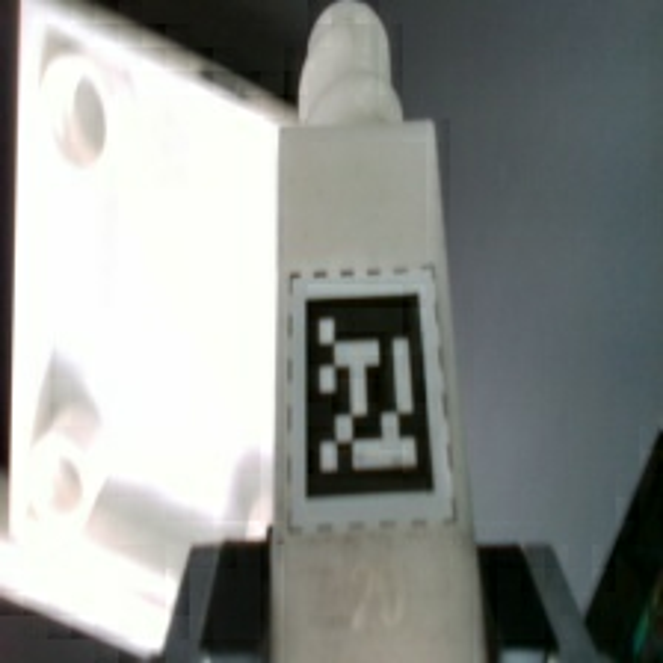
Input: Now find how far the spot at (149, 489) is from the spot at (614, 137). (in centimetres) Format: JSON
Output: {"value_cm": 27.0}
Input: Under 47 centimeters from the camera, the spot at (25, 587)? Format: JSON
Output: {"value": true}
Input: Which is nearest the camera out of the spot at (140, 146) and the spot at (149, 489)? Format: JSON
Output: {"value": "spot at (140, 146)"}
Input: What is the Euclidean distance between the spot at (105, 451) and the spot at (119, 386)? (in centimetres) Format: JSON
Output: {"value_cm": 2.6}
